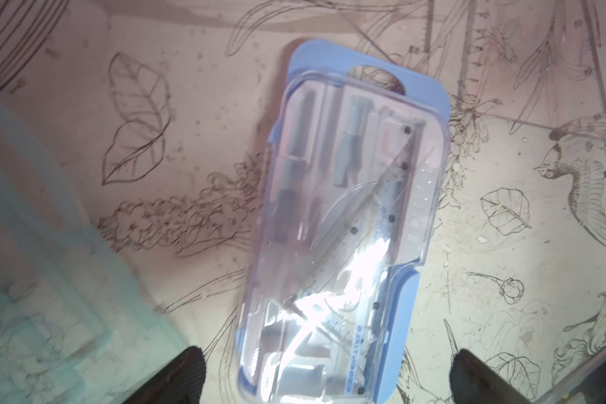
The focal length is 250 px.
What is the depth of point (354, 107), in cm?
14.5
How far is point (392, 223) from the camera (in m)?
0.16
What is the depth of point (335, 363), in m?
0.16
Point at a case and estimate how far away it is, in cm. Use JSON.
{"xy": [358, 139], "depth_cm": 14.8}
